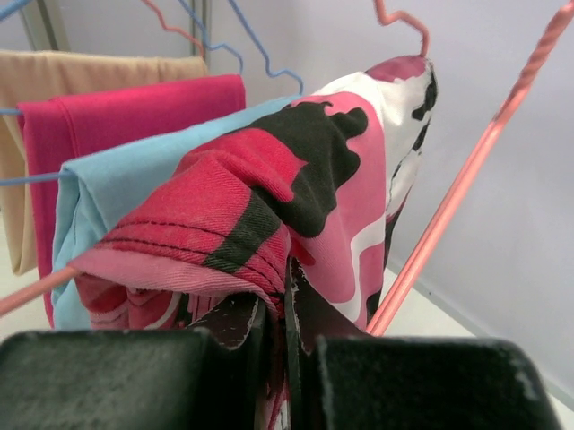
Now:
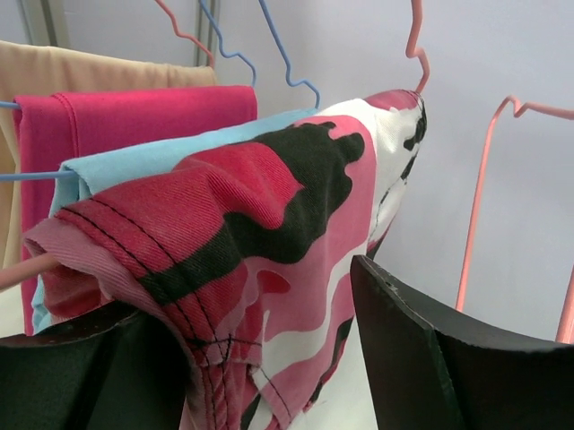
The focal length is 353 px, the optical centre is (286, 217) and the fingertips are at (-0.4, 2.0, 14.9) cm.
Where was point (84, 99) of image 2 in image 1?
[79, 101]
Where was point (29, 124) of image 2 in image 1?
[31, 129]
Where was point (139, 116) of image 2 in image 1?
[132, 112]
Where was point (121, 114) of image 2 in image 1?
[114, 112]
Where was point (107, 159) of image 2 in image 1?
[101, 159]
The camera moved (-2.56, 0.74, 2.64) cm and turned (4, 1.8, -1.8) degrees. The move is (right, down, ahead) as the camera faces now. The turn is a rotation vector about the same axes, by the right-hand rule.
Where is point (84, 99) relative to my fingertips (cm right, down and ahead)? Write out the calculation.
In image 1: (79, 101)
Lens distortion: small
With the camera's turn undone = (79, 101) rotated by (-4, -1.8, 1.8) degrees = (72, 119)
Parallax in y = 119 - 99 = 20 px
Pixels from centre = 119 - 217 = -98 px
Depth = (focal length × move down - pixels from centre × move ahead) / parallax = (353 × 0.74 - (-98) × 2.64) / 20 = (261.22 - (-258.72)) / 20 = 519.94 / 20 = 26.0 cm
Right of the camera ≈ -15.1 cm
Down from the camera ≈ -8.8 cm
From the fingertips = (right, down, depth) - fingertips = (-15.1, -8.8, 26.0) - (-0.4, 2.0, 14.9) = (-14.7, -10.8, 11.1) cm
Is that point where the fingertips would close? no
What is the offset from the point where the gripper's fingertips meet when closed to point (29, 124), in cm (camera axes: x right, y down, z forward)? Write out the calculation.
In image 1: (31, 129)
Lens distortion: too large to triangulate
Depth by eye ≈ 23.4 cm
Right of the camera ≈ -17.4 cm
Down from the camera ≈ -6.3 cm
From the fingertips = (right, down, depth) - fingertips = (-17.4, -6.3, 23.4) - (-0.4, 2.0, 14.9) = (-17.0, -8.3, 8.5) cm
Is that point where the fingertips would close? no
